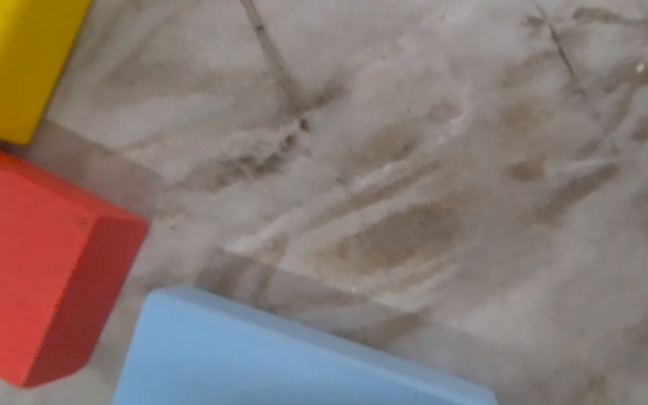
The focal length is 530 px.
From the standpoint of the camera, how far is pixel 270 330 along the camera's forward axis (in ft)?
0.29

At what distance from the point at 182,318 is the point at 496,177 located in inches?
2.31

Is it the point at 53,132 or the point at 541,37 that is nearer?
the point at 541,37

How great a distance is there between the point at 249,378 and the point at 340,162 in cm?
4.0

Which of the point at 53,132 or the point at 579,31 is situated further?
the point at 53,132

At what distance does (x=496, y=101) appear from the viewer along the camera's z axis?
98 mm

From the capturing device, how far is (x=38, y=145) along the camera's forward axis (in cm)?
11.8

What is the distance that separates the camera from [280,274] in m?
0.10

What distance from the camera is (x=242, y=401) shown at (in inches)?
3.46

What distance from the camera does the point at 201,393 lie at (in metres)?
0.09

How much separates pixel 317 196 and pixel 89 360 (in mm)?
51

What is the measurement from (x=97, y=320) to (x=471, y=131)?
0.08 metres

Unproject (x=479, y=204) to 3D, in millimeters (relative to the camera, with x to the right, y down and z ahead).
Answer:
(30, 0, 96)

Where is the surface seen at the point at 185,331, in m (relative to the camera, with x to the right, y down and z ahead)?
(-0.021, 0.020, 0.091)

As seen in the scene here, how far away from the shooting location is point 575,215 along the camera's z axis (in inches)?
3.61

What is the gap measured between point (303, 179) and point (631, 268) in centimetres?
6.4

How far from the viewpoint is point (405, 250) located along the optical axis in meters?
0.10

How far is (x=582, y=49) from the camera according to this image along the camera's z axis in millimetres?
95

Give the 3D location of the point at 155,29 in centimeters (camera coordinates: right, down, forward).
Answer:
(-3.0, -3.1, 11.5)

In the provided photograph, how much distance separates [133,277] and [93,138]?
26 mm
